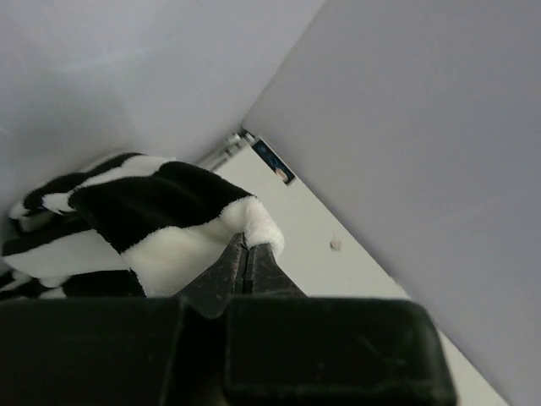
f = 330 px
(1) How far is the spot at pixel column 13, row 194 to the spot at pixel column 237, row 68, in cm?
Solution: 27.4 cm
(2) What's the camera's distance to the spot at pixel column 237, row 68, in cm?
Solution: 40.8 cm
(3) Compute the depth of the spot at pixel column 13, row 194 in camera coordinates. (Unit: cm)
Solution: 25.5 cm
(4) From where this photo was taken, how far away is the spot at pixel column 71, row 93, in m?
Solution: 0.215 m
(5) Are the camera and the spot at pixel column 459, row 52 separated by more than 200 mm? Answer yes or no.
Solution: Yes
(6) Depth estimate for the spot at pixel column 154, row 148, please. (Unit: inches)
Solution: 16.0 in
